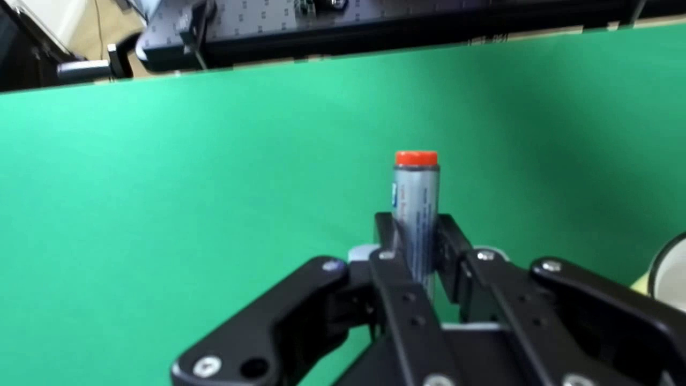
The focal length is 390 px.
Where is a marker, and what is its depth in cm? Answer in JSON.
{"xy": [415, 170], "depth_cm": 15.6}
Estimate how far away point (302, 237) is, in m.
0.310
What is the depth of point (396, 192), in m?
0.162
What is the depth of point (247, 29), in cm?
47.8
